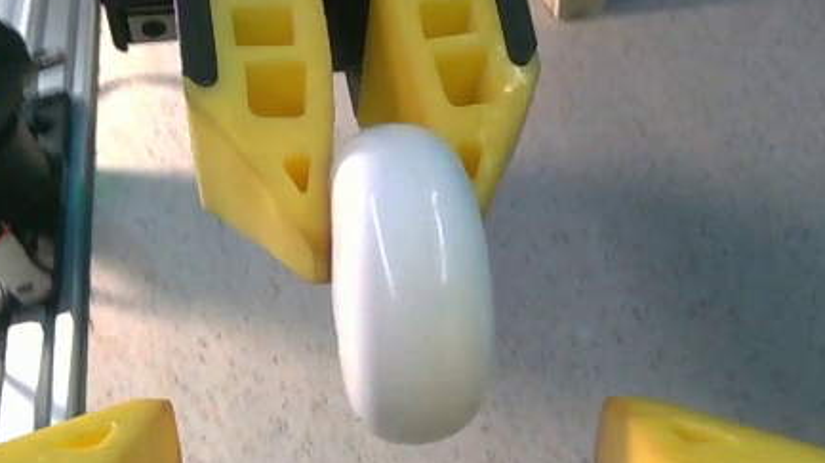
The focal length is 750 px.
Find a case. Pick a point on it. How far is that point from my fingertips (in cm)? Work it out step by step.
Where the fingertips would meet: pixel (387, 437), depth: about 9.3 cm
Case: pixel (412, 277), depth: about 9.9 cm
Forward = object depth - fingertip depth = 9.9 - 9.3 = 0.6 cm
Right of the fingertips: about 0.3 cm
Down from the fingertips: about -1.9 cm
Total distance = sqrt(forward^2 + right^2 + down^2) = sqrt(0.6^2 + 0.3^2 + (-1.9)^2) = 2.0 cm
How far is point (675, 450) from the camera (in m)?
0.074
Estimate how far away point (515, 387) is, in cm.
40.0
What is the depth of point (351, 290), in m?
0.102
